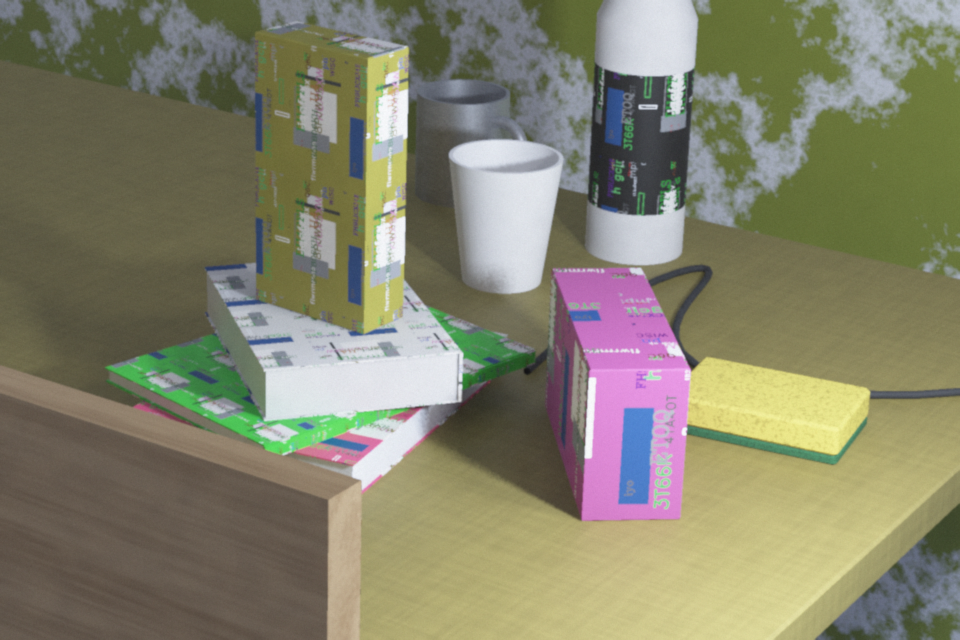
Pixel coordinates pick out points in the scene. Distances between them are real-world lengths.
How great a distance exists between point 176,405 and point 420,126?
52.5cm

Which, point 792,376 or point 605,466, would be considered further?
point 792,376

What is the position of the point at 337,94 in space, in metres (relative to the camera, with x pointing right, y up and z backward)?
(-0.086, 0.137, -1.390)

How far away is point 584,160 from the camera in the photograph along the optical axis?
2.312 metres

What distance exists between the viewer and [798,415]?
144.4 centimetres

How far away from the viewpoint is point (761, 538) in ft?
4.394

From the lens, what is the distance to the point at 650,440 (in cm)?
133.7

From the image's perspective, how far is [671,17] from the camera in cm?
170.1

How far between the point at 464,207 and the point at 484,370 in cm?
23.4

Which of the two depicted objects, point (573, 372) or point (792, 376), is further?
point (792, 376)

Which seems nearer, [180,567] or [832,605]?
[180,567]

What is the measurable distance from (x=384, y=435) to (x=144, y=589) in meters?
0.533

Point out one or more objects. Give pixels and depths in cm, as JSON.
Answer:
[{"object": "box", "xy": [616, 394], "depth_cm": 132.4}, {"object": "book", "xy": [329, 355], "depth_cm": 140.0}]

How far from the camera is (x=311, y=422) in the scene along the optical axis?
4.555 feet

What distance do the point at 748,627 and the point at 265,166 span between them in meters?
0.435

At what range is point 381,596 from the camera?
1259 mm

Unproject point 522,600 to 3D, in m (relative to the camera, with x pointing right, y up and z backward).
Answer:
(0.023, -0.154, -1.260)

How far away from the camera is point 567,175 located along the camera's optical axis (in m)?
2.329
